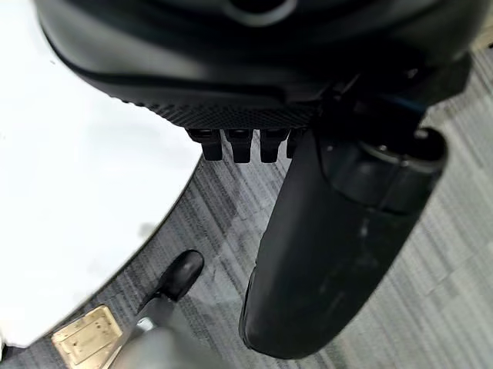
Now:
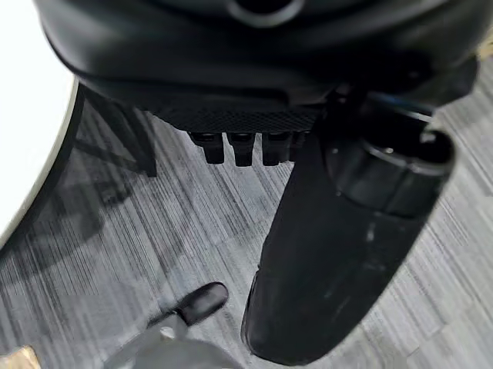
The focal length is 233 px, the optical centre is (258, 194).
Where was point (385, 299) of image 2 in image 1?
[406, 252]
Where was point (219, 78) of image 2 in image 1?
on the gripper
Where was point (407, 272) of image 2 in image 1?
[421, 230]
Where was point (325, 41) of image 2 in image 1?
on the gripper
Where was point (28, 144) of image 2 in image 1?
hidden
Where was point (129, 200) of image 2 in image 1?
hidden
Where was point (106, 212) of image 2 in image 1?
hidden
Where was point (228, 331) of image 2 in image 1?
hidden
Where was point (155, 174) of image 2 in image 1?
hidden
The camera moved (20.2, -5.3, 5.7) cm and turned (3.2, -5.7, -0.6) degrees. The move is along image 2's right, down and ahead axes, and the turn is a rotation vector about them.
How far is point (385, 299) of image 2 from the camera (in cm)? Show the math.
Match in image 1: (406, 252)
Lens distortion: small
Corrected for the turn = (406, 252) rotated by (-3.2, 5.7, 0.6) degrees = (443, 273)
Shift in x = 443 − 385 = 58 px
Pixels from centre = 443 − 258 = 185 px
Depth = (focal length × move right − pixels from centre × move ahead) / shift = (233 × 20.2 − 185 × 5.7) / 58 = (4706.6 − 1054.5) / 58 = 3652.1 / 58 = 63.0 cm
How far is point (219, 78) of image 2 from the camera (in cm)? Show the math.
Match in image 1: it moves with the camera, so can't triangulate
Depth by eye ≈ 4.9 cm
